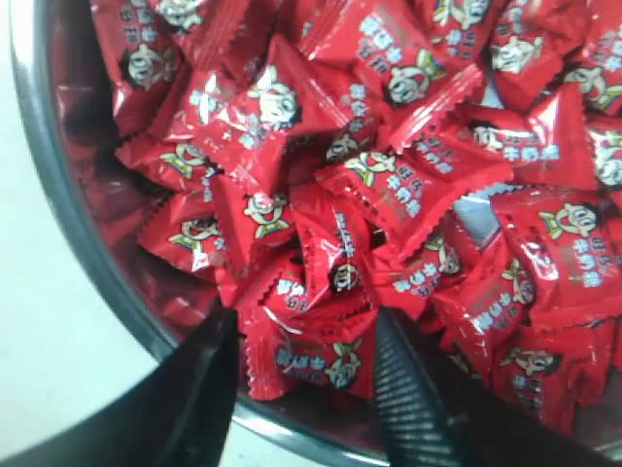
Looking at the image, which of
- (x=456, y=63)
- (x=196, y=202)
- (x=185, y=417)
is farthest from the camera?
(x=196, y=202)

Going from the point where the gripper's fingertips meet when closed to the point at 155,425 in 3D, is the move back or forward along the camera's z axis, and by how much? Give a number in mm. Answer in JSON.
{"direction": "back", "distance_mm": 52}

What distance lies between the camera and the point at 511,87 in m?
0.138

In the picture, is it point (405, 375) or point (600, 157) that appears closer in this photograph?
point (405, 375)

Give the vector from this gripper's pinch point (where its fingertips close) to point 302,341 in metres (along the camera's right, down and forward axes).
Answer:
(-0.001, 0.005, 0.018)

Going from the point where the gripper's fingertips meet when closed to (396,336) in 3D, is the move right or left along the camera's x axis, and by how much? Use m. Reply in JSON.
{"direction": "right", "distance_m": 0.018}

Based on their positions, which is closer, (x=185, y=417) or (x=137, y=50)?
(x=185, y=417)

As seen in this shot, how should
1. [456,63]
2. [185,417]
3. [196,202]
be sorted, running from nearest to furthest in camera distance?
[185,417] < [456,63] < [196,202]

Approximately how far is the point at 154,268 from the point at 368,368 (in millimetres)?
72

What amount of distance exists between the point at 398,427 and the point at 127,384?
5.17 inches

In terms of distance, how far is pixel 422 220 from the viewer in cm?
14.3

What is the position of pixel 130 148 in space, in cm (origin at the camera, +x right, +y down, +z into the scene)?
(-5.3, -1.9, 14.2)

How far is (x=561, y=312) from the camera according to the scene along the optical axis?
0.471 feet

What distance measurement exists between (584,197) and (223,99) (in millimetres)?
114

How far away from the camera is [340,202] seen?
0.152 meters

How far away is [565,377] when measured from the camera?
13.9cm

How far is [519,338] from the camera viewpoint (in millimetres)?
149

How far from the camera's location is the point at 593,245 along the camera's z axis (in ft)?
0.463

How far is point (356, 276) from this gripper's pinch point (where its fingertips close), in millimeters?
35

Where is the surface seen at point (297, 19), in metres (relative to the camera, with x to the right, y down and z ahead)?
(-0.003, -0.054, 0.135)

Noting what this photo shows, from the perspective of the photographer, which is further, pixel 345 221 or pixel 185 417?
pixel 345 221

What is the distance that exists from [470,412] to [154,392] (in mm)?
50

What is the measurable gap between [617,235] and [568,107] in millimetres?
45

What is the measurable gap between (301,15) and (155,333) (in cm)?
9.9

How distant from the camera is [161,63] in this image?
138mm

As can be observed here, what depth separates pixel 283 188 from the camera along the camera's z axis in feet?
0.474

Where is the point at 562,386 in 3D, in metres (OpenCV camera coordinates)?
(0.072, 0.049, 0.138)
